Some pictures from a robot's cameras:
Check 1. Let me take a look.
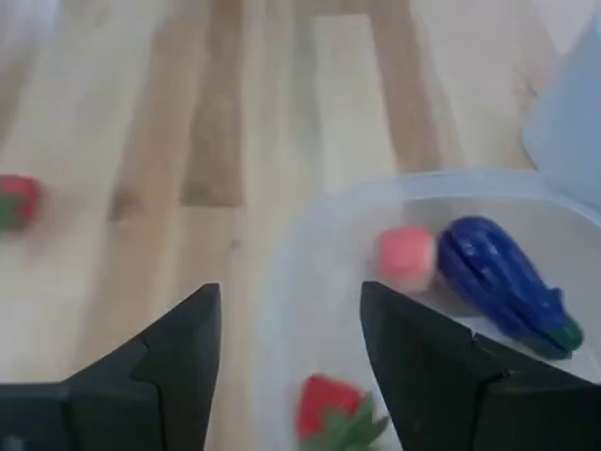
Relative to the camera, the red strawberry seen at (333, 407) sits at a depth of 15cm.
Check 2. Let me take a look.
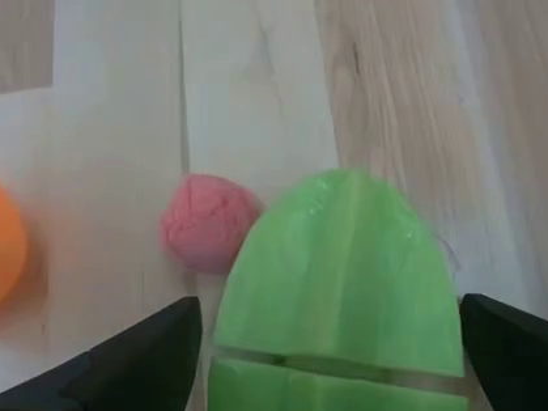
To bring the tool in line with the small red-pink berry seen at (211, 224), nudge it left.
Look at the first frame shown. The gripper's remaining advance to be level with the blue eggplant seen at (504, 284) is 6cm.
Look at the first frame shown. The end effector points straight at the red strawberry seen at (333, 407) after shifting 2cm right and 6cm down.
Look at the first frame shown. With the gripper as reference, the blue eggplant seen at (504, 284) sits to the right.
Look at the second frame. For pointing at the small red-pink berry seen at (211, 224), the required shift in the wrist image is up.
